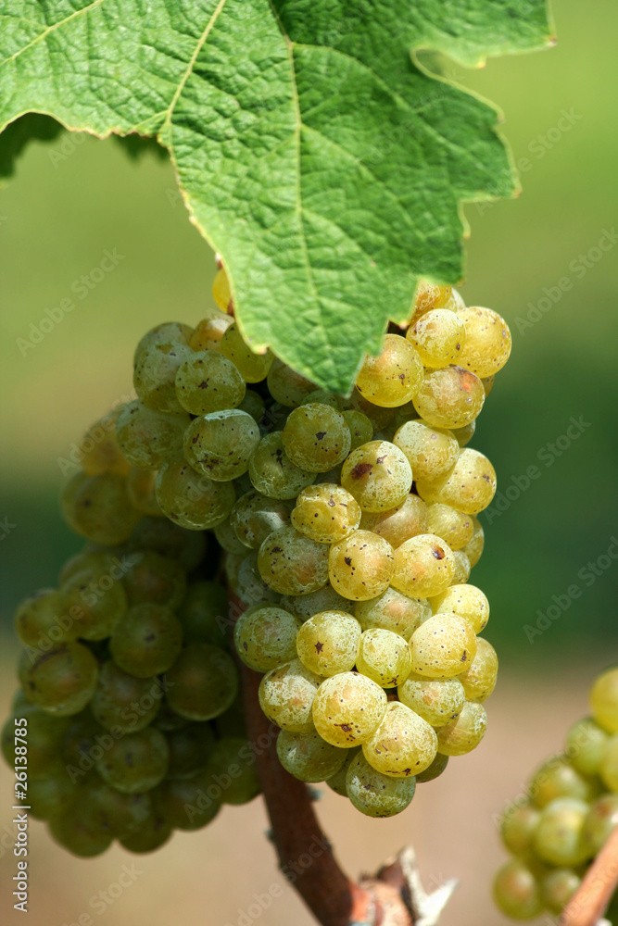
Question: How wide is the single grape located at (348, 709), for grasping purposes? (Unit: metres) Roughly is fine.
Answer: 0.01 m

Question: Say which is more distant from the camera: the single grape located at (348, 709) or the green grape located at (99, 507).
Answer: the green grape

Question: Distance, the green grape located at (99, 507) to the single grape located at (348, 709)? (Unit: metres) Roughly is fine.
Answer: 0.07 m

